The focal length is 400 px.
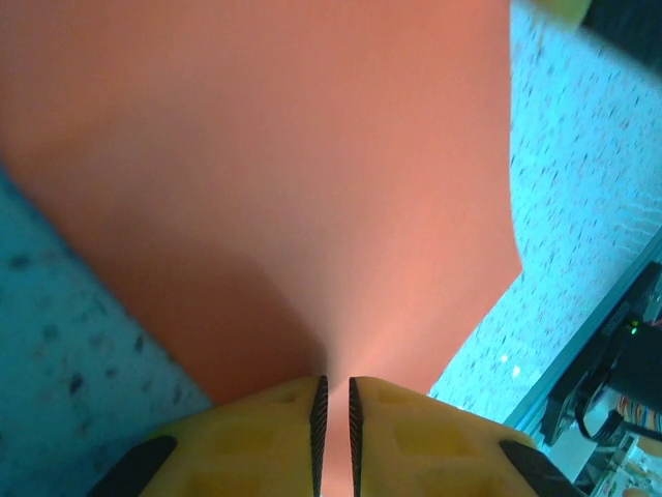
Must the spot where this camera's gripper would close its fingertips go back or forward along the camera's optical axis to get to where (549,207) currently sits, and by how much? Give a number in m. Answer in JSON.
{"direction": "forward", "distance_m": 0.057}

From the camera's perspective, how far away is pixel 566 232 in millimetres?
174

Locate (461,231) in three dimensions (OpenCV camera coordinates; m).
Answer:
(0.036, -0.005, 0.111)

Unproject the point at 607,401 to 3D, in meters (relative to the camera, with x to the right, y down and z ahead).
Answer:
(0.224, 0.124, 0.322)

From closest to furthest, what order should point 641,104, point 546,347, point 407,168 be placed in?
point 407,168 < point 641,104 < point 546,347

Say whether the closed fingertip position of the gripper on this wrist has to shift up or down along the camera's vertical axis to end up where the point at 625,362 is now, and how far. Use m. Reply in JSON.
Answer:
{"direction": "down", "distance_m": 0.054}

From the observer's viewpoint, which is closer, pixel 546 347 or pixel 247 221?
pixel 247 221

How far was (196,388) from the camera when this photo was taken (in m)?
0.07

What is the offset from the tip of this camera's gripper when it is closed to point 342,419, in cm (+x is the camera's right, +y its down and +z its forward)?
(0.2, 1.1, 1.3)

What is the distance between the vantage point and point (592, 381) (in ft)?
1.01

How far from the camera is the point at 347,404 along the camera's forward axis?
4.11 inches

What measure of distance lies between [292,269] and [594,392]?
327 millimetres

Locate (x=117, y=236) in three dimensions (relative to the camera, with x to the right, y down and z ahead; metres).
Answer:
(-0.028, -0.001, 0.052)

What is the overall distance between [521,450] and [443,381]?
8.5cm

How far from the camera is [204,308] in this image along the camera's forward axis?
2.52 inches

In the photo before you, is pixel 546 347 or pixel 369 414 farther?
pixel 546 347

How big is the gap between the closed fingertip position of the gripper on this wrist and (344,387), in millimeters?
8

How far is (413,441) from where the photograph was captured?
0.07 meters

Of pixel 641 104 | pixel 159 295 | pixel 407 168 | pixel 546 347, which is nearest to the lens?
pixel 159 295

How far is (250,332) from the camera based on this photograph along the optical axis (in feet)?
0.24

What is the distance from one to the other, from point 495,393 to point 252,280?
0.17 metres

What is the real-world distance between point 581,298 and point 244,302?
0.787 feet

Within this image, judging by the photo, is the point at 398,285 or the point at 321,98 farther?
the point at 398,285

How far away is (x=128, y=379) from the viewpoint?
60mm

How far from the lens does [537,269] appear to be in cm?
16.6

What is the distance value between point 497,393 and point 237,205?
0.18 m

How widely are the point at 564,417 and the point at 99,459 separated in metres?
0.33
